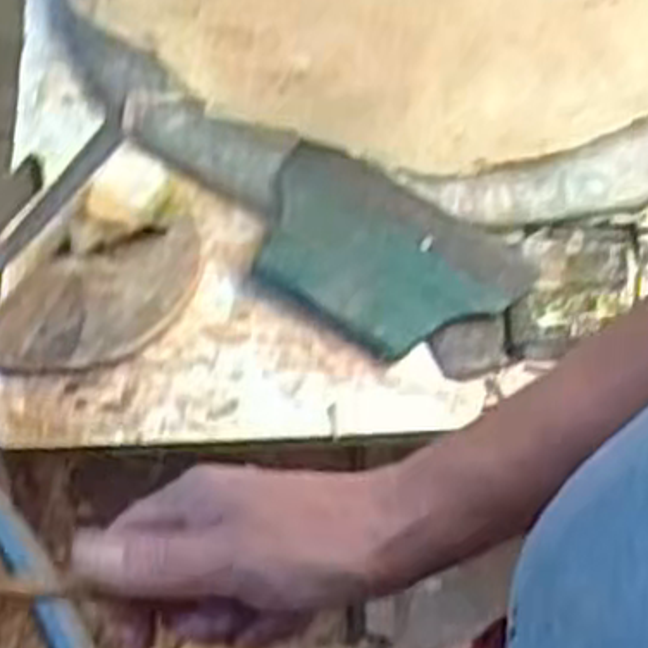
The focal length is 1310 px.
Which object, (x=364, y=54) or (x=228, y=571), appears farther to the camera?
(x=364, y=54)

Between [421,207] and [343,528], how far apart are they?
48.9cm

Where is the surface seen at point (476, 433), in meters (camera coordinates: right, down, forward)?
(0.055, 0.040, 0.473)

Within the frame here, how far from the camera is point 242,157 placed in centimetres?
95.8

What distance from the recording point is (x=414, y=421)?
84.0 centimetres

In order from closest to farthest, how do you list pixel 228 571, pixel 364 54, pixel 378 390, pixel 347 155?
pixel 228 571 → pixel 378 390 → pixel 347 155 → pixel 364 54

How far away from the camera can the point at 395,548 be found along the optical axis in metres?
0.465

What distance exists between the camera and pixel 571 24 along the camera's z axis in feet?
3.312

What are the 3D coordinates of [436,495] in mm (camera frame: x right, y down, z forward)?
(40, 61, 467)

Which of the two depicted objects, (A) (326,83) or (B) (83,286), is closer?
(B) (83,286)

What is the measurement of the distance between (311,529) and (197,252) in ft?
1.541

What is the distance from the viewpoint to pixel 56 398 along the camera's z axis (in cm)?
84.2

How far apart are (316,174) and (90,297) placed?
18.2 centimetres

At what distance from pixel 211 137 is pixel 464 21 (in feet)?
0.789

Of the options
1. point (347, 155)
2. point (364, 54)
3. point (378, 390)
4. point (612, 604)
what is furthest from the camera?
point (364, 54)

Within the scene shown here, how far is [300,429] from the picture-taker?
0.832m

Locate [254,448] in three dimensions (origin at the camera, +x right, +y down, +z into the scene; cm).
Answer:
(-4.4, 7.9, 82.8)

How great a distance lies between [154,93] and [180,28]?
0.073 meters

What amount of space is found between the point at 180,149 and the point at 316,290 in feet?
0.527

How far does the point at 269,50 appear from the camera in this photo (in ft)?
3.329

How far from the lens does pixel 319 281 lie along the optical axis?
897 mm

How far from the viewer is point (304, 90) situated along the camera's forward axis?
3.182 feet

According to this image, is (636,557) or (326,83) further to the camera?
(326,83)
